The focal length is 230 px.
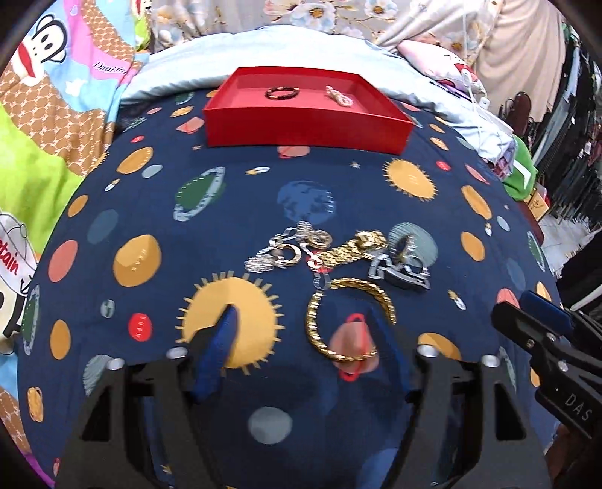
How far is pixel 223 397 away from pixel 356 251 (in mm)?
137

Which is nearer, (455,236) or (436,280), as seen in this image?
(436,280)

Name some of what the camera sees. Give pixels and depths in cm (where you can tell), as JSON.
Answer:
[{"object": "gold chain bracelet", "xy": [339, 319]}, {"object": "gold watch", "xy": [354, 247], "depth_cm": 17.4}, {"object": "red tray", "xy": [301, 128], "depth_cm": 23.2}, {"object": "silver watch", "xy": [405, 269], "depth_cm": 16.3}, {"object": "dark bead bracelet", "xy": [282, 93]}, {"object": "light blue pillow", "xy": [233, 64], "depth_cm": 39.0}]

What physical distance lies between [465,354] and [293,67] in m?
0.496

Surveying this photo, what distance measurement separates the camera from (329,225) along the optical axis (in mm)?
191

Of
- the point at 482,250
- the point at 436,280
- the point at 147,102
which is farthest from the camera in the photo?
the point at 147,102

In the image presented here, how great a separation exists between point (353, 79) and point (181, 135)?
0.345 metres

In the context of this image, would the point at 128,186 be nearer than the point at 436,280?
No

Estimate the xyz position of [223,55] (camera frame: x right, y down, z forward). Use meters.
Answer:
(-0.216, -0.527, 0.458)

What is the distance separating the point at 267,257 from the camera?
0.167 m

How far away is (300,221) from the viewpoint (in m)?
0.189

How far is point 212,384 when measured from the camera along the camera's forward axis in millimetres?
70

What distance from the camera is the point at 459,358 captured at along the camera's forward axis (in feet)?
0.428

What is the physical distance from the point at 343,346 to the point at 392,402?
0.173ft

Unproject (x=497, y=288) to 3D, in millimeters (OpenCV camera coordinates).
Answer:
(199, 45, 169)

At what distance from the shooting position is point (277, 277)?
0.160 metres

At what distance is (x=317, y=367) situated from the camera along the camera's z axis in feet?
0.417

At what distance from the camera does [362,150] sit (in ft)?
0.861
